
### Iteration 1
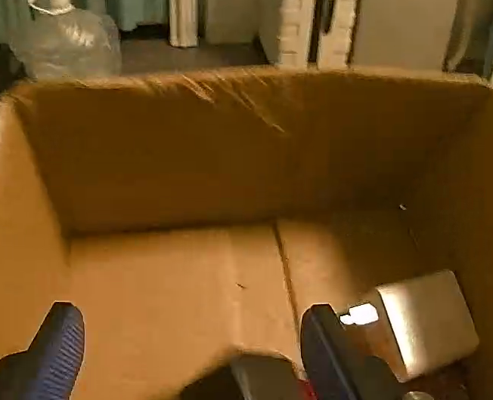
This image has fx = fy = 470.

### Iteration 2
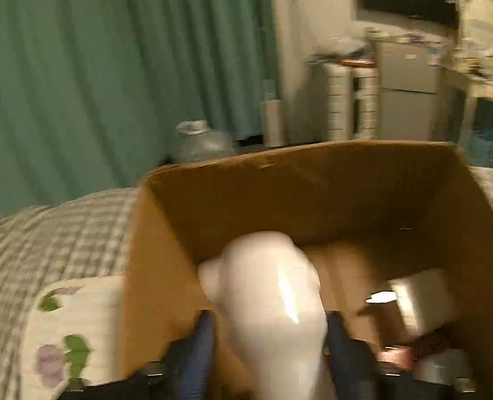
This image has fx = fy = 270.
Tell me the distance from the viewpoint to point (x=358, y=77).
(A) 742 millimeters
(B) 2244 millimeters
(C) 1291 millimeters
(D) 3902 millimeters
(C)
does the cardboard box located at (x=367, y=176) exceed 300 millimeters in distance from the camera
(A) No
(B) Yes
(A)
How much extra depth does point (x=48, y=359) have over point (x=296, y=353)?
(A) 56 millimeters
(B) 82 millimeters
(B)
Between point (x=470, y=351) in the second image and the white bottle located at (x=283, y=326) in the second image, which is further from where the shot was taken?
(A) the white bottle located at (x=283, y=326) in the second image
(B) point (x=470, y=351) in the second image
(B)
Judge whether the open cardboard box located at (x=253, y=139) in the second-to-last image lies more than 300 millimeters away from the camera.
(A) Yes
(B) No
(B)
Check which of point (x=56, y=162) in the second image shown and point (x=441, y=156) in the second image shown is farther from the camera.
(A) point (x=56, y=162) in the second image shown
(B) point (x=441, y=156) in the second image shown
(A)
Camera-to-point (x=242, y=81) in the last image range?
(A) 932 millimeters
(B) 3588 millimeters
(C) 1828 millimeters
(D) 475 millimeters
(C)
